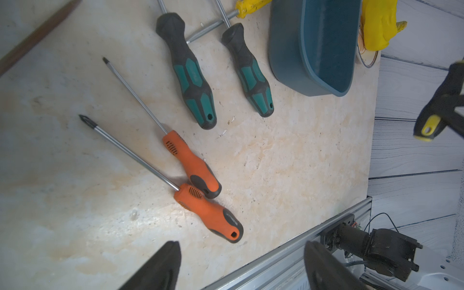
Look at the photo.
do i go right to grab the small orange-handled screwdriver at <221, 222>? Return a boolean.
false
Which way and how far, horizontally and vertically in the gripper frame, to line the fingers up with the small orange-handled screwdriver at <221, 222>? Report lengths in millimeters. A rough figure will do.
left 18 mm and down 62 mm
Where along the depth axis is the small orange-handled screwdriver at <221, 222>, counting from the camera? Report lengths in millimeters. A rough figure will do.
roughly 185 mm
